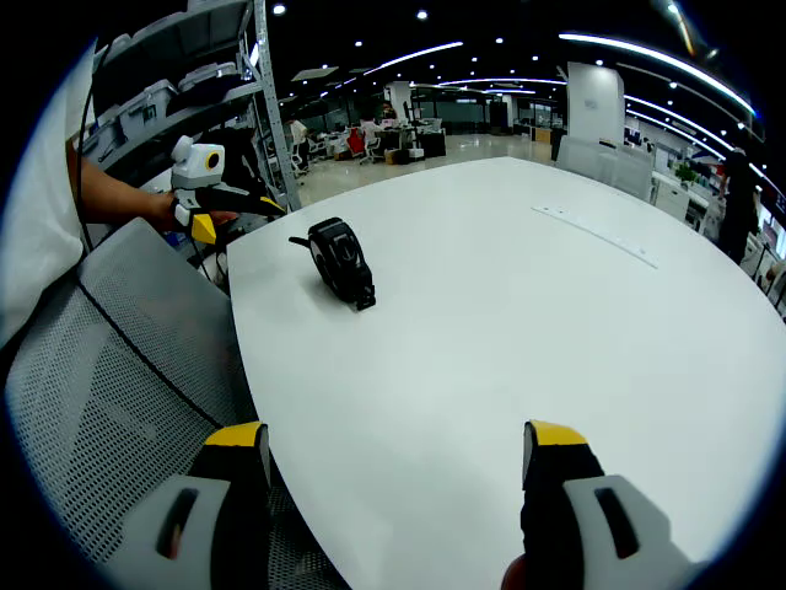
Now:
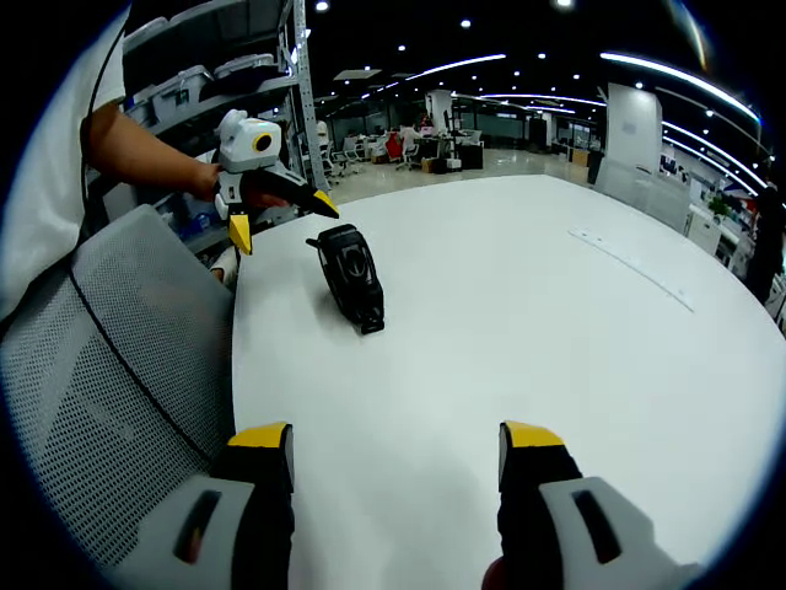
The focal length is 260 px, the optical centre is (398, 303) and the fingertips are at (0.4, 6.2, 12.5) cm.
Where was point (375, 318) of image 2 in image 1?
[368, 295]
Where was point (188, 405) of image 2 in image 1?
[204, 402]
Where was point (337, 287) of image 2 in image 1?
[330, 272]
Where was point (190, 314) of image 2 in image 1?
[193, 317]
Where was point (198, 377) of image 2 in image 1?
[209, 377]
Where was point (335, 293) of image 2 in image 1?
[329, 277]
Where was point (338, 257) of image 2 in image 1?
[330, 246]
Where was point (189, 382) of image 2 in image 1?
[201, 382]
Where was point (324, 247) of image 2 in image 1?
[316, 239]
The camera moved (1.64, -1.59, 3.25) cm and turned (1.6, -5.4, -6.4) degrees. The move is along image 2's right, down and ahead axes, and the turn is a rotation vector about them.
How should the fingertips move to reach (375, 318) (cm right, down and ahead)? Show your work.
In image 1: (368, 295)
Lens distortion: small
With the camera's turn undone = (368, 295) rotated by (-1.6, 5.4, 6.4) degrees = (393, 300)
Shift in x = 393 − 375 = 18 px
Pixels from centre = 393 − 398 = -5 px
Depth = (focal length × move right − pixels from centre × move ahead) / shift = (260 × 1.64 − (-5) × 3.25) / 18 = (426.4 − (-16.25)) / 18 = 442.65 / 18 = 24.6 cm
Right of the camera = (x − centre x) × depth / focal length = (375 − 398) × 24.6 / 260 = -2.2 cm
Down from the camera = (y − centre y) × depth / focal length = (318 − 303) × 24.6 / 260 = 1.4 cm
Offset = (right, down, depth) − fingertips = (-2.2, 1.4, 24.6) − (0.4, 6.2, 12.5) = (-2.6, -4.8, 12.1) cm
If I closed now, would that point be between the fingertips? no
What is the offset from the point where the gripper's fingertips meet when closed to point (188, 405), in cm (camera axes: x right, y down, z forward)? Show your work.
In image 1: (204, 402)
Lens distortion: too large to triangulate
Depth by eye ≈ 15.5 cm
Right of the camera ≈ -18.0 cm
Down from the camera ≈ 8.7 cm
Offset = (right, down, depth) − fingertips = (-18.0, 8.7, 15.5) − (0.4, 6.2, 12.5) = (-18.4, 2.5, 3.0) cm
If I closed now, would that point be between the fingertips? no
